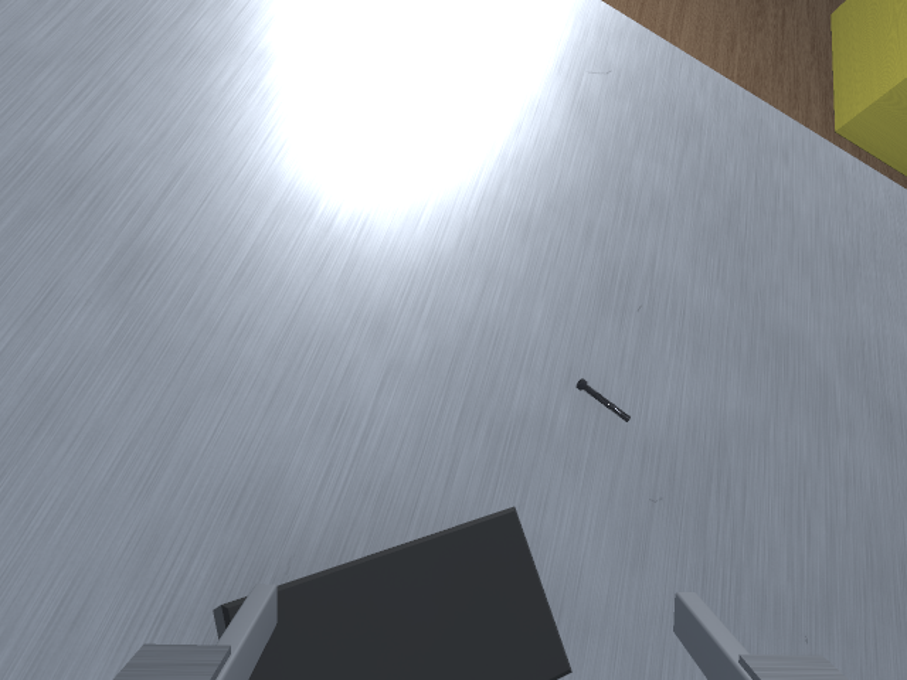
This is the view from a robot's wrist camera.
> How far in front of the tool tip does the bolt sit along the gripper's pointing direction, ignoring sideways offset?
116mm
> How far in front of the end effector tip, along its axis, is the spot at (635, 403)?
126mm
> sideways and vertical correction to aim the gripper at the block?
13mm left; 12mm down
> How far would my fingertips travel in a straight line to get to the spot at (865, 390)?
278mm
